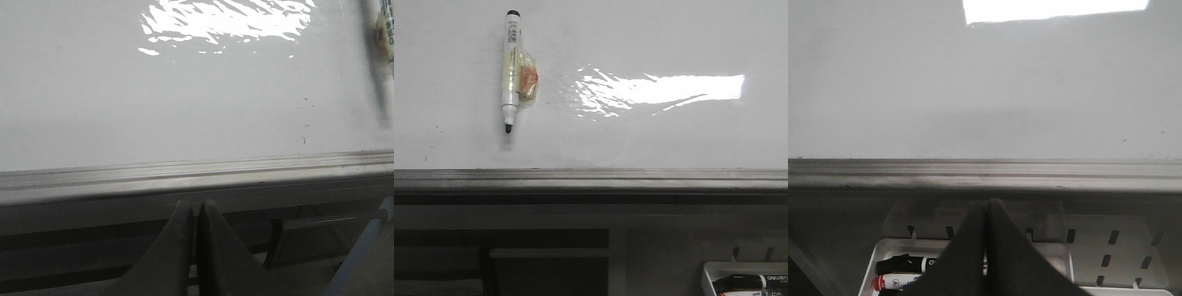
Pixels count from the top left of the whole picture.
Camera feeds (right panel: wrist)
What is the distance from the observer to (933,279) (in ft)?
0.22

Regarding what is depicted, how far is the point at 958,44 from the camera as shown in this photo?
21.3 centimetres

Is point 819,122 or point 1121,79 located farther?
point 819,122

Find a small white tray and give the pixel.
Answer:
[1059, 249]

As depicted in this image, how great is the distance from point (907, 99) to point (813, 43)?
0.270ft

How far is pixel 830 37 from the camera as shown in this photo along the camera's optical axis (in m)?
0.22

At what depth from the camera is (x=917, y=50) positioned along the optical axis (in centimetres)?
21.5

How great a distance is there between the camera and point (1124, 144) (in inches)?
7.88

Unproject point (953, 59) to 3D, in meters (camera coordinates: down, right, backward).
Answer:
(-0.058, -0.024, -0.213)

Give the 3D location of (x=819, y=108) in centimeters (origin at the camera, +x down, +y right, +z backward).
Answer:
(-2.4, -12.3, -22.3)

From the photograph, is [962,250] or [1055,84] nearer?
[962,250]

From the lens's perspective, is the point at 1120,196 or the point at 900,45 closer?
the point at 1120,196

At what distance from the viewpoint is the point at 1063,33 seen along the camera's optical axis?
0.21m

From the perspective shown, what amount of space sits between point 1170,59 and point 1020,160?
118mm

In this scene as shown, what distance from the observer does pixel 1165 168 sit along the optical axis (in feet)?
0.64

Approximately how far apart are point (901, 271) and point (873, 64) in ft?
0.67

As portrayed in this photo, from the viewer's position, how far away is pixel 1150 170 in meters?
0.20

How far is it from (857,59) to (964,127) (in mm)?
92
